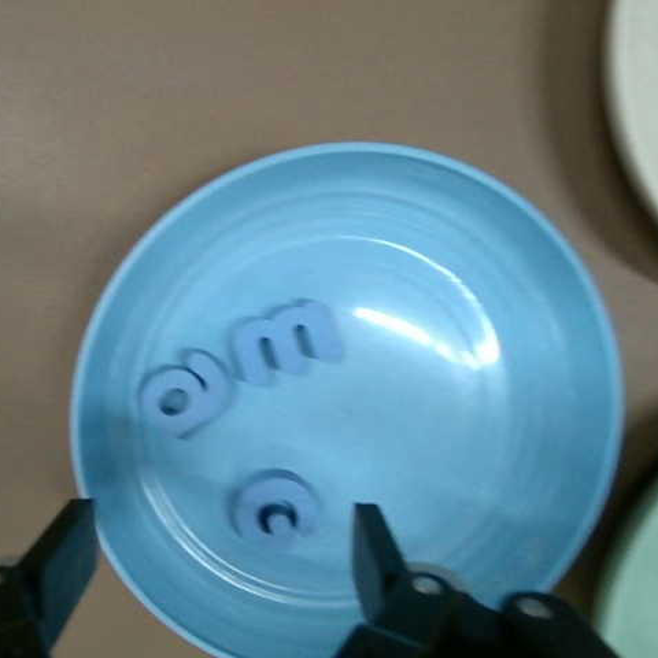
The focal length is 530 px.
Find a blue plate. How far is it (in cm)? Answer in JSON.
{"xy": [355, 322], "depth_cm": 20.3}
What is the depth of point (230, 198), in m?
0.179
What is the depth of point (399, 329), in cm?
20.4
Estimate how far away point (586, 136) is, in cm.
20.6
